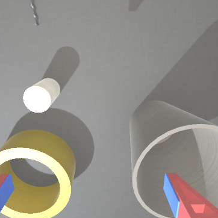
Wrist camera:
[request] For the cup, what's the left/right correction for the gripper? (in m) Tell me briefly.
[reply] Maybe 0.095 m right.
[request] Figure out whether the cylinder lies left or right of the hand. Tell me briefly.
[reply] I'm going with left.
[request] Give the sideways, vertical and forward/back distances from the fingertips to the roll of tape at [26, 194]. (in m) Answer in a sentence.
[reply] The roll of tape is 0.093 m left, 0.117 m down and 0.119 m forward.
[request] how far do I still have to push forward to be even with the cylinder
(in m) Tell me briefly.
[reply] Approx. 0.093 m.
